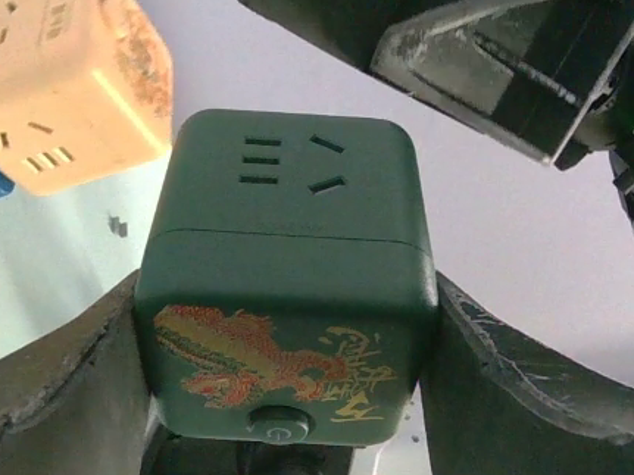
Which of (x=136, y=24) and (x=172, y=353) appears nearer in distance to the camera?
(x=172, y=353)

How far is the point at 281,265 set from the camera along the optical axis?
117 millimetres

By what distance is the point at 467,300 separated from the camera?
0.394 ft

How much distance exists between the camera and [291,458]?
1.419 ft

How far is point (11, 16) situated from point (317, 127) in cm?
11.8

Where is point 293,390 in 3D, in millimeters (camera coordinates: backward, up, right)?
(-127, -30, -5)

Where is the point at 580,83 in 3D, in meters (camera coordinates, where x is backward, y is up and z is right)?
(-0.218, 0.053, 0.091)

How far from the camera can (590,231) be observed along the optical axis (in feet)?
2.44

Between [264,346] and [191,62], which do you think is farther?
[191,62]

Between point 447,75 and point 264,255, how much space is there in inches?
4.46

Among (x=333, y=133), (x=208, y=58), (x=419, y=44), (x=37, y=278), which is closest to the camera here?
(x=333, y=133)

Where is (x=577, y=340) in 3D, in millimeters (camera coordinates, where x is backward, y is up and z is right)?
(-819, -131, 332)

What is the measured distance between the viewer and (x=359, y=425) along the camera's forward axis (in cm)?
13.5

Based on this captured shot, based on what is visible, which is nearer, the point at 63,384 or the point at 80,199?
the point at 63,384

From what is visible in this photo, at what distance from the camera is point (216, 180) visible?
132 millimetres

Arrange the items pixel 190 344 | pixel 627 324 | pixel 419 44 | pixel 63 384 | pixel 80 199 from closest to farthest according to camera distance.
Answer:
pixel 63 384 < pixel 190 344 < pixel 419 44 < pixel 80 199 < pixel 627 324

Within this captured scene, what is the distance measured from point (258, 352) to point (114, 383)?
0.03 meters

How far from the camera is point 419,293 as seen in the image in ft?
0.38

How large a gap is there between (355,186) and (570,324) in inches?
29.62

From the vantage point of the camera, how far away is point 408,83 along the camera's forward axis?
0.20 metres

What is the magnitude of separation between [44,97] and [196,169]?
8.2cm

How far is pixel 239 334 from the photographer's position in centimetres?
11.7

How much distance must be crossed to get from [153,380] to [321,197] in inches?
1.95
